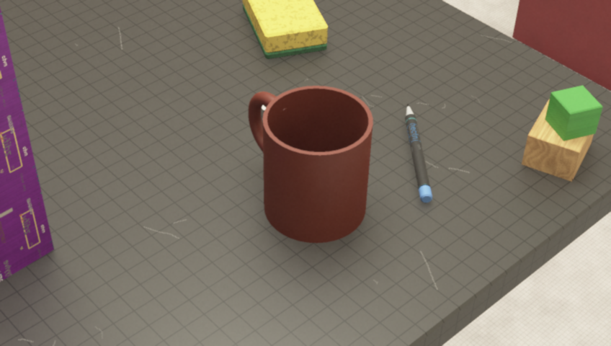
Query: Is it the case that the mug at [308, 179] lies farther from the camera than the sponge at [287, 27]? Write 1 for yes and 0 for no.
Result: 0
Query: Is it the case that point [527, 289] lies farther from the camera than the cube at [573, 113]? Write 1 for yes and 0 for no.
Result: 1
Query: Is it the case that point [532, 184] lies farther from the camera than point [21, 140]? Write 1 for yes and 0 for no.
Result: 1
Query: i need the depth for point [492, 103]
Result: Approx. 825 mm
Query: The pen at [418, 156] — depth?
Result: Approx. 758 mm
Query: How far is the cube at [573, 113] to the sponge at [287, 27]?
Result: Approx. 267 mm
Query: what is distance of point [350, 171] to the camera
Result: Approx. 663 mm
